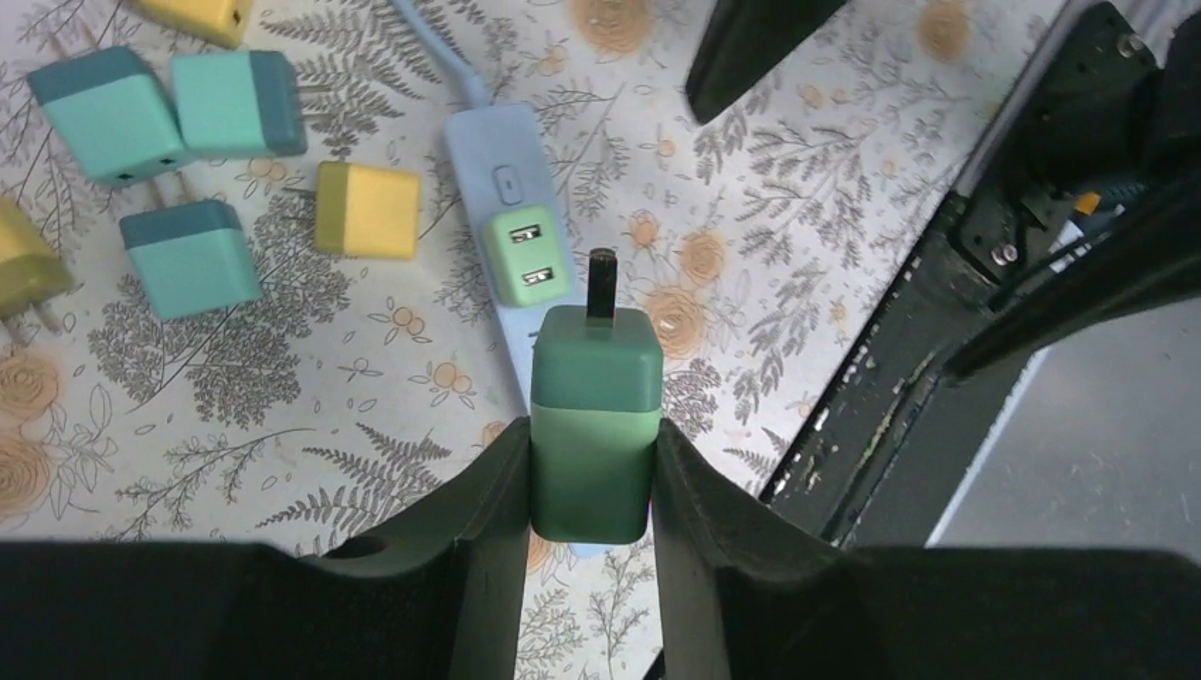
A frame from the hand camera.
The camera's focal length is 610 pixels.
Question: Looking at the green plug, how wide is it?
[1] 1.2 centimeters
[2] 2.6 centimeters
Answer: 2

Question: How far from the camera would you say the green plug is?
[1] 6.4 centimeters
[2] 1.8 centimeters
[3] 3.4 centimeters
[4] 12.2 centimeters
Answer: 4

Question: longest dimension the green plug
[1] 1.6 centimeters
[2] 6.2 centimeters
[3] 3.2 centimeters
Answer: 2

Question: Say the depth of the light blue power strip.
[1] 28.9 centimeters
[2] 14.6 centimeters
[3] 7.4 centimeters
[4] 3.7 centimeters
Answer: 1

